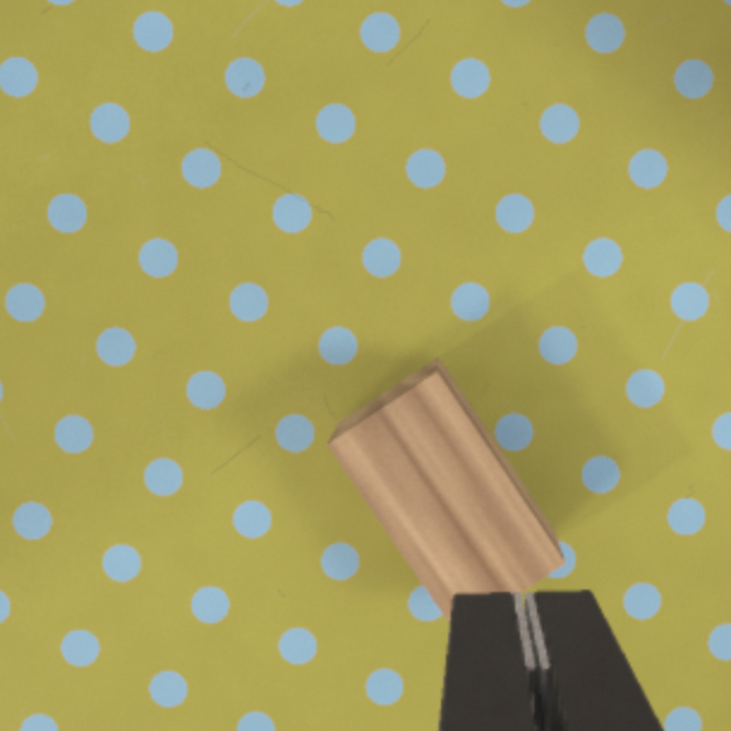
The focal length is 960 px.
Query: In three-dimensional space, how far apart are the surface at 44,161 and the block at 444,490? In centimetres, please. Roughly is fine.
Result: about 12 centimetres
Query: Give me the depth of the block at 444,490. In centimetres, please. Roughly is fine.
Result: about 21 centimetres
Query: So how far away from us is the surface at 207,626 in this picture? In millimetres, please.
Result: about 246 millimetres
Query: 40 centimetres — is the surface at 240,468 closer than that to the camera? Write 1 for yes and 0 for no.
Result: 1
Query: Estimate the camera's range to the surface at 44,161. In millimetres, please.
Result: about 232 millimetres
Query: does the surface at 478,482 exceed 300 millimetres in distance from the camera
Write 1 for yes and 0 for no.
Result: 0
